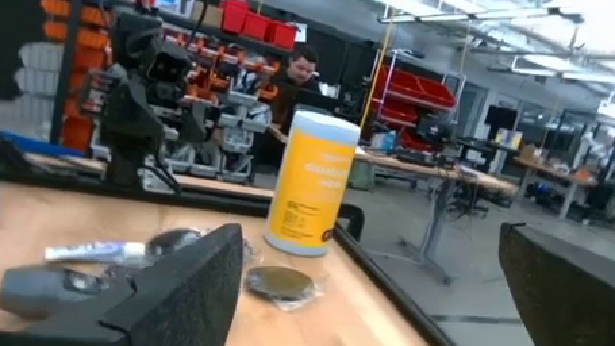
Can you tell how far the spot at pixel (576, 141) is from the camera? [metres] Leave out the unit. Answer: 5.49
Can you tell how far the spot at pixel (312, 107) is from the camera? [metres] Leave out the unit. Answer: 2.54
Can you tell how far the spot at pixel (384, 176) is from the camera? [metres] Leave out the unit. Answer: 5.49
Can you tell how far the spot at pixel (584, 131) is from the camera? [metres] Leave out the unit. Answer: 5.46
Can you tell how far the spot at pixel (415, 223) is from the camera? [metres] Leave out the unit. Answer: 4.31
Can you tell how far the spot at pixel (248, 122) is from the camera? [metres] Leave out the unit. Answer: 2.33
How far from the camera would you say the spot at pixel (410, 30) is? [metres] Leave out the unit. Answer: 5.60
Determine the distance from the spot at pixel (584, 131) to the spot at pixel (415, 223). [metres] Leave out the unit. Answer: 2.94
